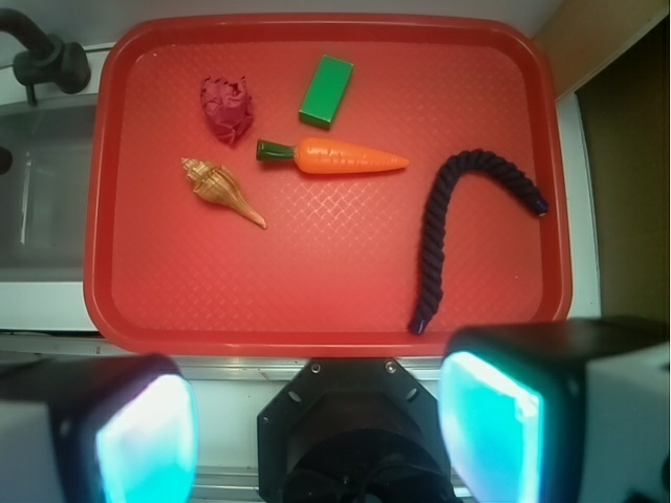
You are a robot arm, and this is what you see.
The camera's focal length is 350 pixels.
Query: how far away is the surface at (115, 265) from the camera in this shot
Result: approximately 287mm
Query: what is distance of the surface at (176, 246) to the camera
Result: approximately 289mm
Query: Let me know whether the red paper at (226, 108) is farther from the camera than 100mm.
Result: yes
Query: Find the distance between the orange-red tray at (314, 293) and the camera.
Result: approximately 286mm
